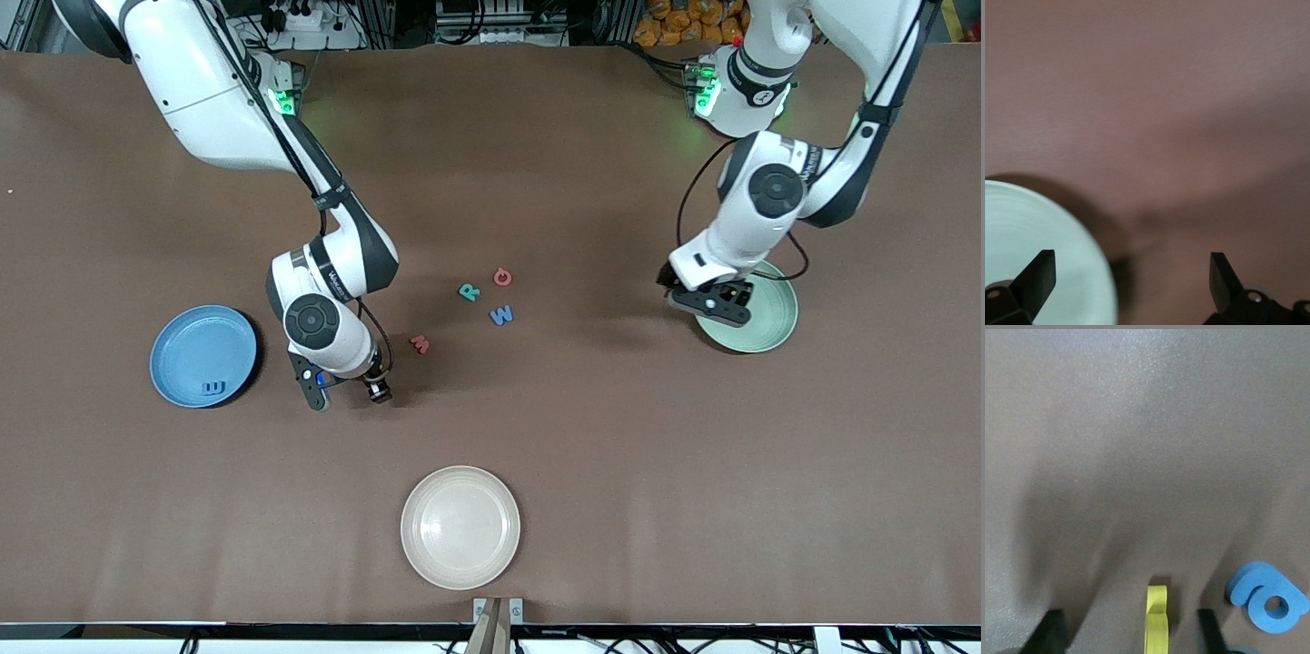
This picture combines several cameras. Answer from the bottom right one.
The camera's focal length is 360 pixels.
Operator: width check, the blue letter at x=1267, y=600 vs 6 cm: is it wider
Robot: No
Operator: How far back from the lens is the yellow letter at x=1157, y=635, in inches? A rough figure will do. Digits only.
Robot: 5
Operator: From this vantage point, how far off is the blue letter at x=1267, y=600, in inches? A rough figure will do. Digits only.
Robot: 6
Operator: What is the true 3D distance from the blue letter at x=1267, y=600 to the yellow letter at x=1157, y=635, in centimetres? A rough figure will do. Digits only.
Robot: 5
